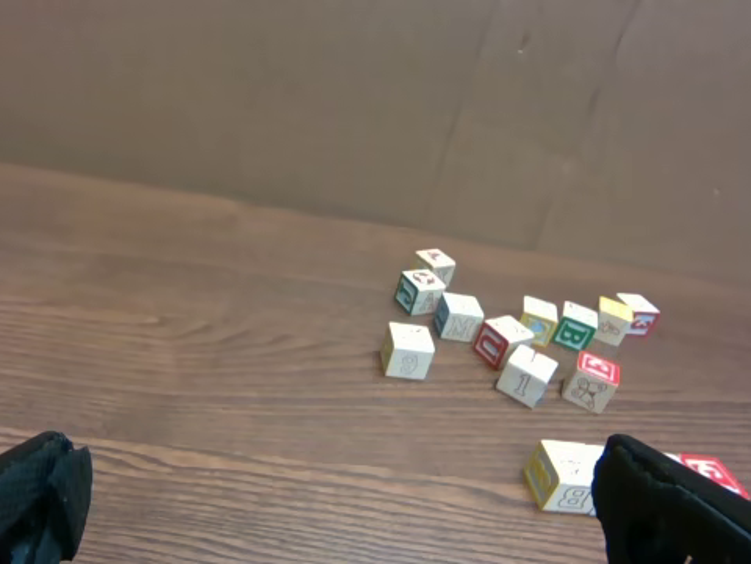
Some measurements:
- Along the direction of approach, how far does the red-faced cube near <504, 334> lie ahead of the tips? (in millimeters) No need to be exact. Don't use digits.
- two hundred sixty-nine millimetres
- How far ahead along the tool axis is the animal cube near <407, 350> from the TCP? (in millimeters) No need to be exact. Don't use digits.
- two hundred thirty-three millimetres
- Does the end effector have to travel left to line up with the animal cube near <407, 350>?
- no
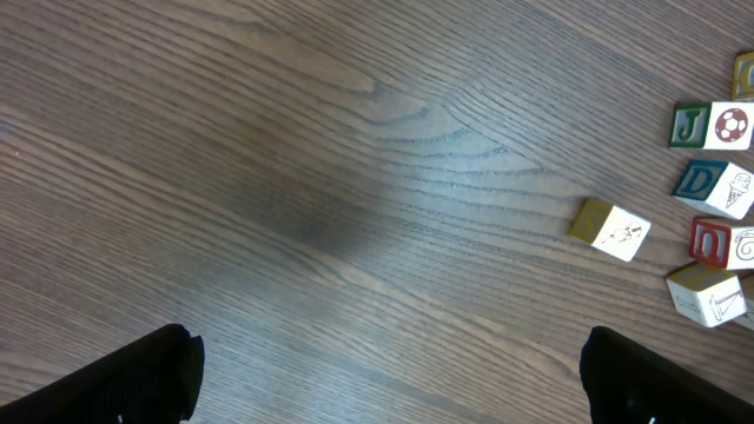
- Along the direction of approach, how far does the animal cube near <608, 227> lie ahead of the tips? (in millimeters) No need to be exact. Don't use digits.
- one hundred fifty millimetres
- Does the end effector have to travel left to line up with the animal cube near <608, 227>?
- no
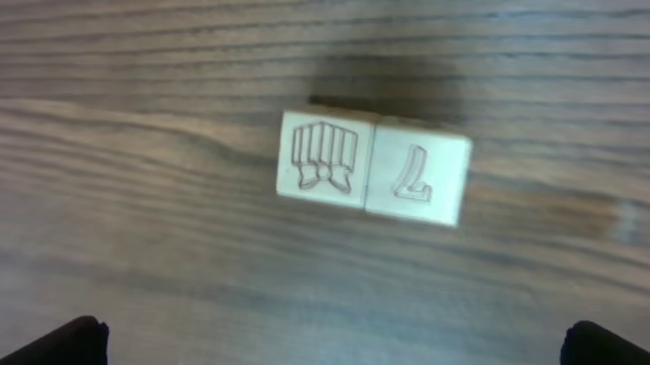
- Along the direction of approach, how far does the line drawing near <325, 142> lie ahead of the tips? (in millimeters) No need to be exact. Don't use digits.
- sixty-seven millimetres
